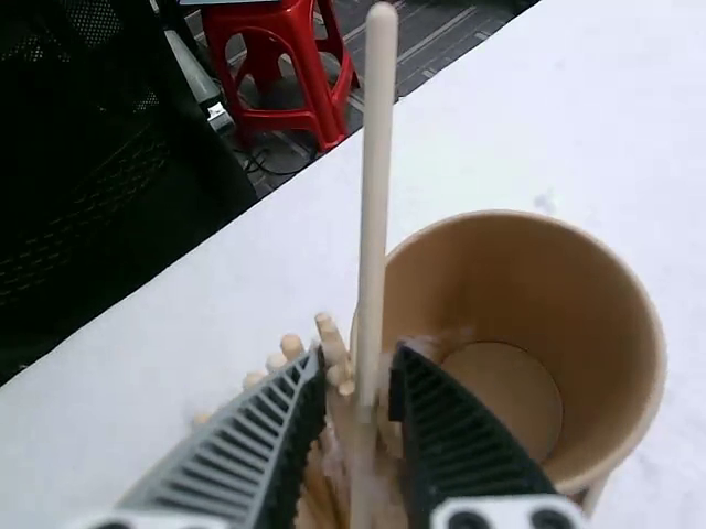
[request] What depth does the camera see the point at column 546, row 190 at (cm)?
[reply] 33.8 centimeters
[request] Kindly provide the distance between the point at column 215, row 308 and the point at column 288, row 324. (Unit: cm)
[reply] 5.2 centimeters
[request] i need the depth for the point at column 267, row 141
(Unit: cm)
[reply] 105.3 centimeters
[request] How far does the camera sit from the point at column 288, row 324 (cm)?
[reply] 32.0 centimeters
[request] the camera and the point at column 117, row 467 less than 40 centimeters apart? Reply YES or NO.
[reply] YES
